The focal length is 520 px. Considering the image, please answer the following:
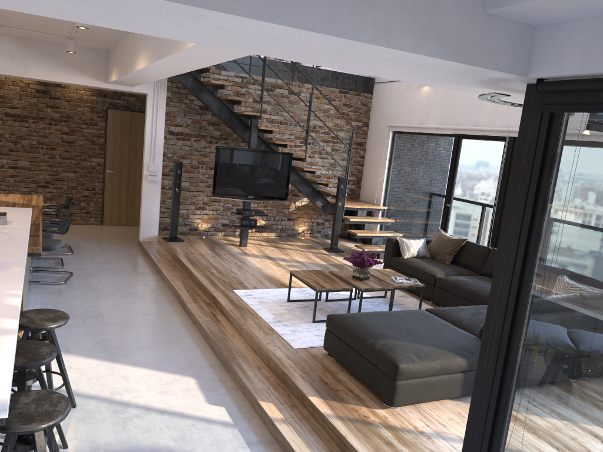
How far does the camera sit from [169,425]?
11.3 feet

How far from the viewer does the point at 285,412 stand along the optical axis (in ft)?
11.7

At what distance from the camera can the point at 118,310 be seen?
540cm

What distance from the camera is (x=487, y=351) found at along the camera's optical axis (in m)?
2.28

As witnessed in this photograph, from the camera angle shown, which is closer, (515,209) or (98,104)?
(515,209)

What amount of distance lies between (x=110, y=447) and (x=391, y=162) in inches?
273

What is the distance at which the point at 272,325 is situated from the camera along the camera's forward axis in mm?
4859

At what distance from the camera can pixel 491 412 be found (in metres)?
2.26

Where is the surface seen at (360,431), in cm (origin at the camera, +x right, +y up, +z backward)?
(36, -122, -324)

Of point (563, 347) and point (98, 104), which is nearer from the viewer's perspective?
point (563, 347)

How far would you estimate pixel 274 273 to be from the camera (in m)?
6.72

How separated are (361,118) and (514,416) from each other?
7.82 m

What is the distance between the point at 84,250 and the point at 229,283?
2.87 meters

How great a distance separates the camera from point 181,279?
639 centimetres

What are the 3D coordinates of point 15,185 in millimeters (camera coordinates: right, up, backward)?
(-4839, 819, -8838)

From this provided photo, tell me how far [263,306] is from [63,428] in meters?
2.41

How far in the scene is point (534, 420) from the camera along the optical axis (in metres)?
2.10

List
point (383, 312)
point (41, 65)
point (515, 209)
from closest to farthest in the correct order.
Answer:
point (515, 209)
point (383, 312)
point (41, 65)

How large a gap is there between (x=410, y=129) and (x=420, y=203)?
4.03 ft

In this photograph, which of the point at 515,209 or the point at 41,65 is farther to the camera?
the point at 41,65

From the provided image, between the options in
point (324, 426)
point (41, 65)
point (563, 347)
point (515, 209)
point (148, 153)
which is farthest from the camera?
point (148, 153)

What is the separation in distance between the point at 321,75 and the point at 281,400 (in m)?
6.53

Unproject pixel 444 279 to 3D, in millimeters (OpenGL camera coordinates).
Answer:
(1638, -517, -5965)
